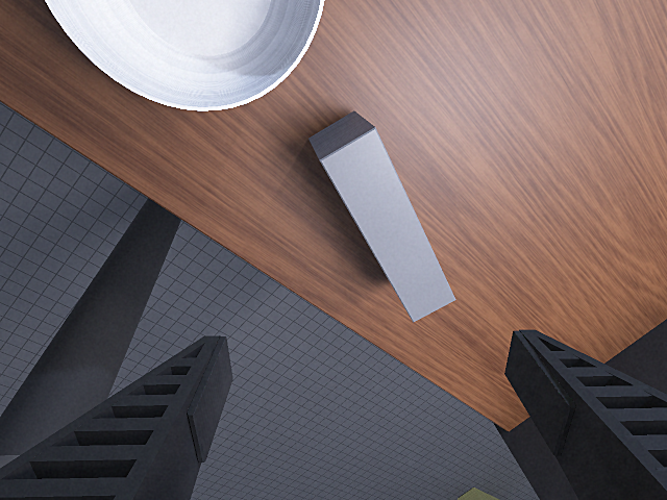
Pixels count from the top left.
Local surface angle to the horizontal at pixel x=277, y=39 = 48°
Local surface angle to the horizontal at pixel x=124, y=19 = 42°
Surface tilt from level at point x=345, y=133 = 90°
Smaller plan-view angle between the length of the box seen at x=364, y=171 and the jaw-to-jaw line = 63°
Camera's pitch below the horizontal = 59°
